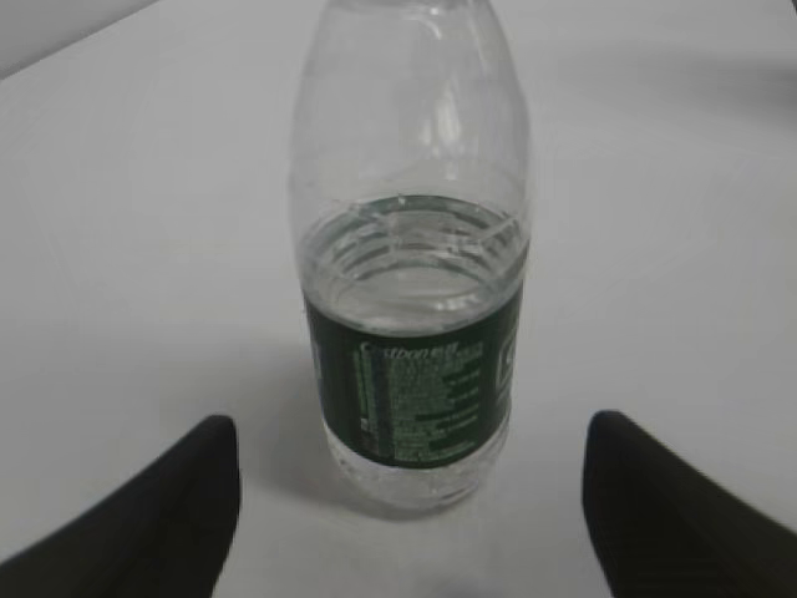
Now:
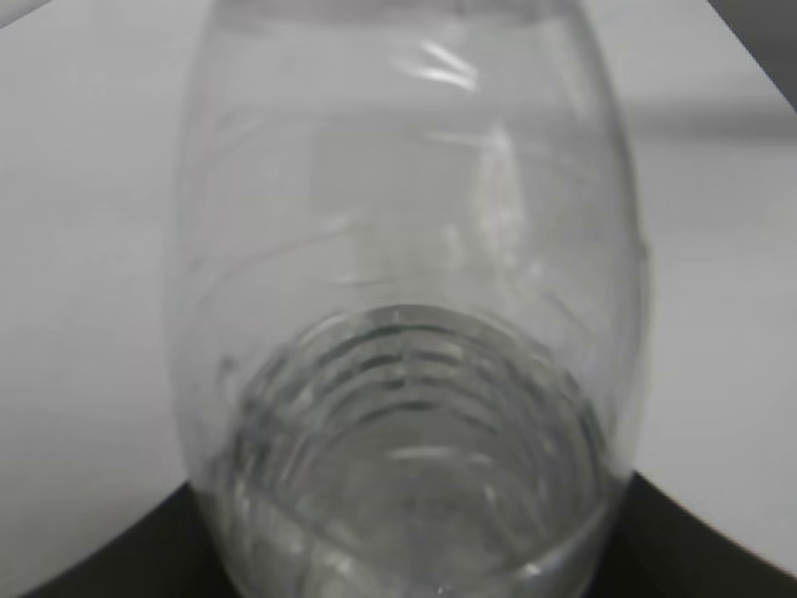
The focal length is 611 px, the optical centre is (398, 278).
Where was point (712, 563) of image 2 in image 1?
on the gripper
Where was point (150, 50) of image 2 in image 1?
[273, 21]
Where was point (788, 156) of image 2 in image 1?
[790, 145]
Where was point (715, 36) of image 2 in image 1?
[764, 44]
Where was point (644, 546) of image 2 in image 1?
on the gripper
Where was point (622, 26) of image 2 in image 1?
[681, 29]
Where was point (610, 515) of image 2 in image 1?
on the gripper
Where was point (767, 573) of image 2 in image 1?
on the gripper
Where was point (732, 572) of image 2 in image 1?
on the gripper
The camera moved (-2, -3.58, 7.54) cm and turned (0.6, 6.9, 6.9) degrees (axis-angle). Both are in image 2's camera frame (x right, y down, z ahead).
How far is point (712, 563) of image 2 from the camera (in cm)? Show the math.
In image 1: it moves with the camera, so can't triangulate
Depth ≈ 7.0 cm
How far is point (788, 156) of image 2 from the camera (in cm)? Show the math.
In image 1: (790, 145)
Lens distortion: small
With the camera's turn undone = (790, 145) rotated by (-0.6, -6.9, -6.9) degrees = (676, 121)
Parallax in x = 676 - 788 = -112 px
Pixels from centre = 676 - 398 = 278 px
Depth = (focal length * move right - pixels from centre * move ahead) / parallax = (611 * (-2) - 278 * 7.54) / (-112) = (-1222 - 2096.12) / (-112) = -3318.12 / (-112) = 29.6 cm
